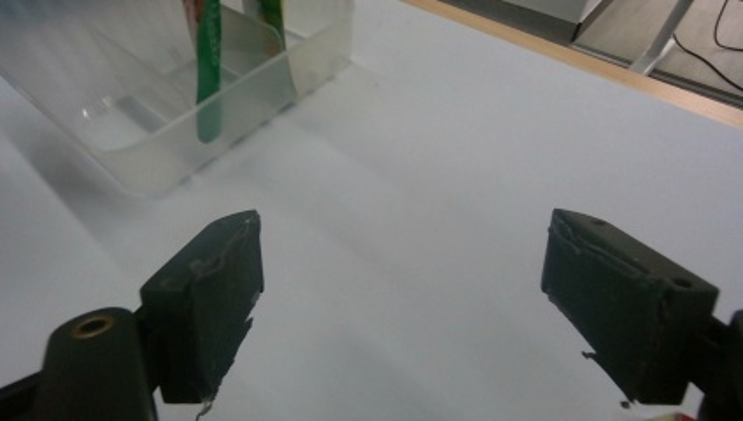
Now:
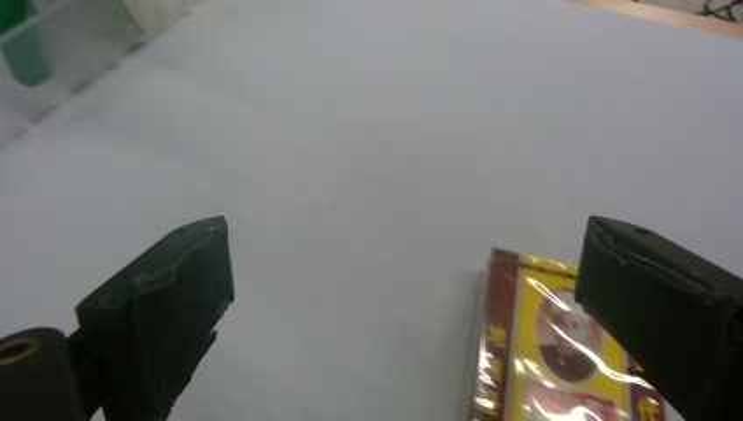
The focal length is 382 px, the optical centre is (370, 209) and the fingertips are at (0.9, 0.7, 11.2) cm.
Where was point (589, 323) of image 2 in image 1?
out of view
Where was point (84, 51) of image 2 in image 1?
[250, 112]
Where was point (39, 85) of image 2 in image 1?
[211, 141]
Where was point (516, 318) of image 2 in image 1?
out of view
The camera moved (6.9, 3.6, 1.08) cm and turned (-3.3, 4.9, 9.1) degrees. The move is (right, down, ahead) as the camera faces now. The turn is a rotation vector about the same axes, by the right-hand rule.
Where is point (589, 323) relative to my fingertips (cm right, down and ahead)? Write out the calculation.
Same point in image 1: out of view, so can't triangulate
Depth ≈ 13.3 cm
Right of the camera = (x - centre x) · depth / focal length = (589 - 370) · 13.3 / 382 = 7.6 cm
Down from the camera = (y - centre y) · depth / focal length = (323 - 209) · 13.3 / 382 = 4.0 cm
From the fingertips = (right, down, depth) - fingertips = (7.6, 4.0, 13.3) - (0.9, 0.7, 11.2) = (6.7, 3.3, 2.1) cm
Between the fingers? no
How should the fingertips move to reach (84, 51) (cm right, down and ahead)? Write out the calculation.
Same point in image 1: (250, 112)
Lens distortion: small
With the camera's turn undone = (250, 112) rotated by (3.3, -4.9, -9.1) degrees = (194, 109)
Shift in x = 194 - 84 = 110 px
Pixels from centre = 194 - 370 = -176 px
Depth = (focal length · move right - pixels from centre · move ahead) / shift = (382 · 6.9 - (-176) · 1.08) / 110 = (2635.8 - (-190.08)) / 110 = 2825.88 / 110 = 25.7 cm
Right of the camera ≈ -19.4 cm
Down from the camera ≈ -10.8 cm
From the fingertips = (right, down, depth) - fingertips = (-19.4, -10.8, 25.7) - (0.9, 0.7, 11.2) = (-20.3, -11.5, 14.5) cm
Between the fingers? no
